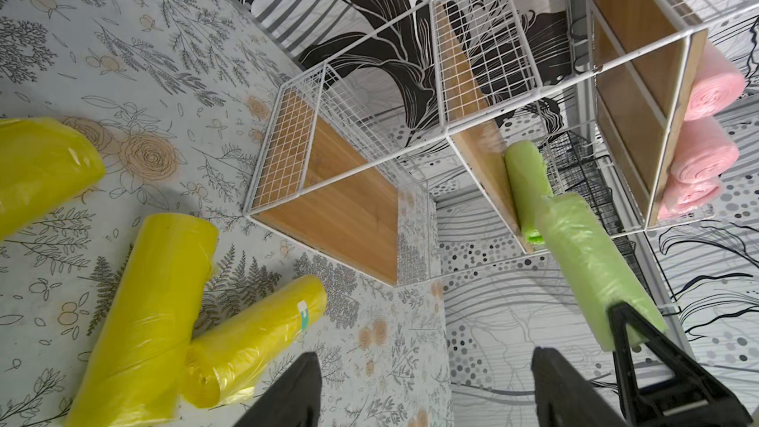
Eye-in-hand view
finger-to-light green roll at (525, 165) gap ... 36.2 cm
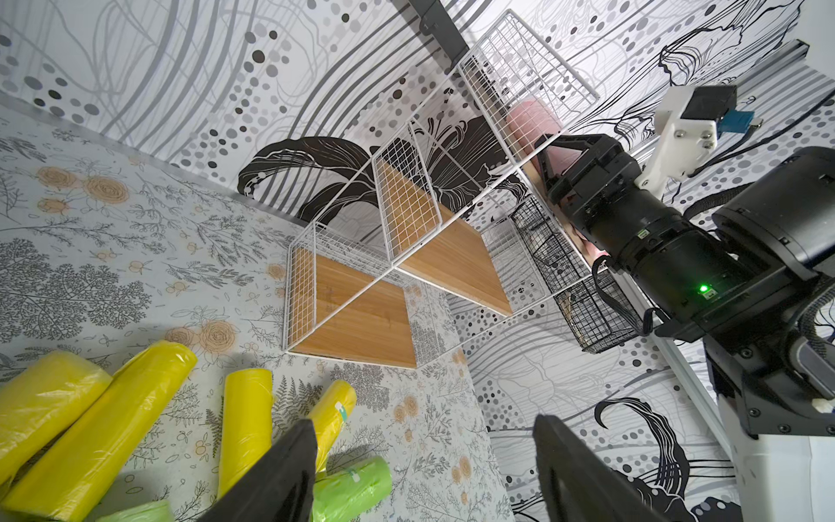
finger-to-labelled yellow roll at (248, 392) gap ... 33.7 cm
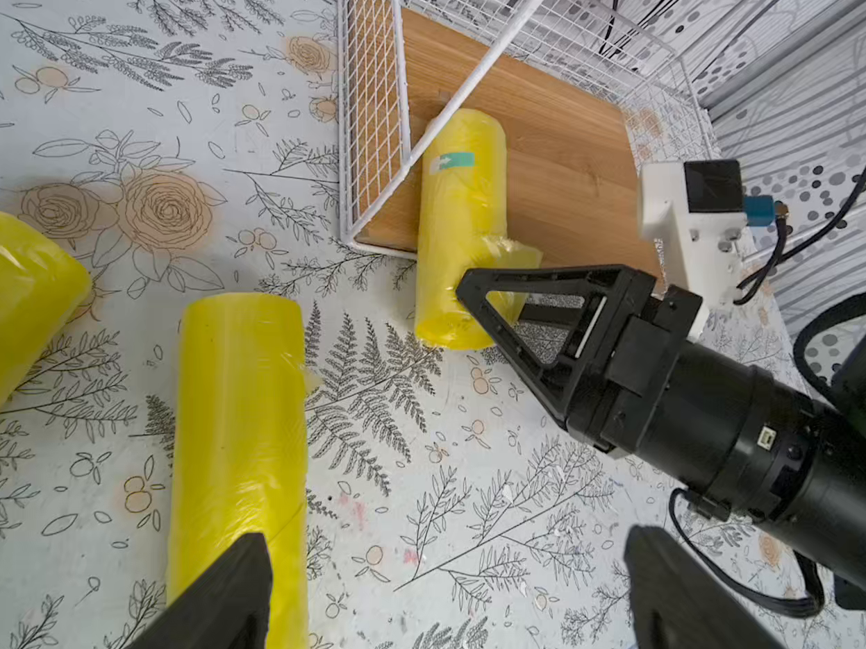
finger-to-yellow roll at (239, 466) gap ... 11.3 cm
